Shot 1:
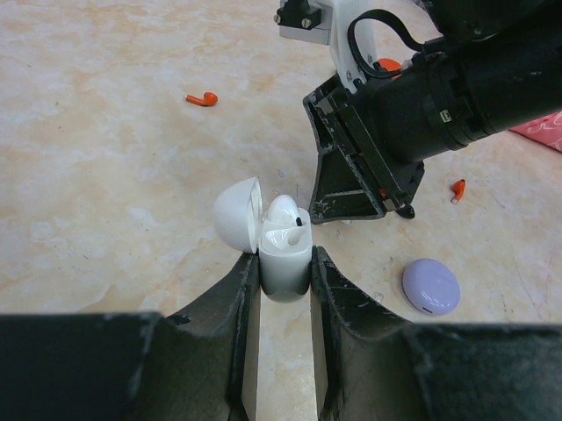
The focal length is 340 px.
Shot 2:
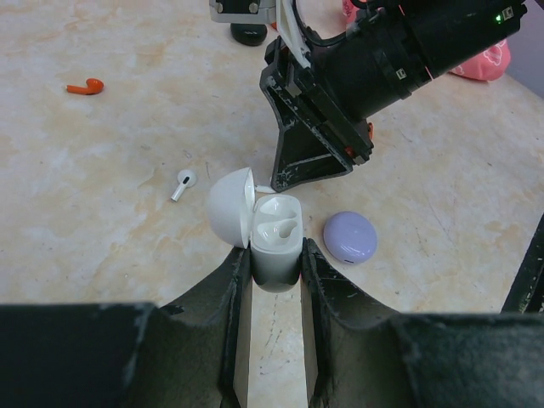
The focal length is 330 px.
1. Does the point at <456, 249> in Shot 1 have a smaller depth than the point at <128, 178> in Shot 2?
No.
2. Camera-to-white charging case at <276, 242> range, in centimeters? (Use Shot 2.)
12.3 centimeters.
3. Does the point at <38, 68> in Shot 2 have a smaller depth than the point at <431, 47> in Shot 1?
No.
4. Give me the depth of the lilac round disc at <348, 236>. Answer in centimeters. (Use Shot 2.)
28.9 centimeters.
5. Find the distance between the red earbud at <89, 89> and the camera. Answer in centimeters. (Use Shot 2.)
31.9 centimeters.
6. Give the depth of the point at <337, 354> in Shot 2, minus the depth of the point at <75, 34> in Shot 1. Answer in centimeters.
-32.2 centimeters.
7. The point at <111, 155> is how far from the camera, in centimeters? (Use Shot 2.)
29.3 centimeters.
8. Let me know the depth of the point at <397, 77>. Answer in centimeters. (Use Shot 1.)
21.4 centimeters.
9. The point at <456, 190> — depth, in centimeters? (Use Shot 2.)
39.1 centimeters.
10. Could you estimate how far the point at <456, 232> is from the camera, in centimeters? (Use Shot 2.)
35.4 centimeters.
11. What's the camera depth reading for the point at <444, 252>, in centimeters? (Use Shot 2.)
33.5 centimeters.
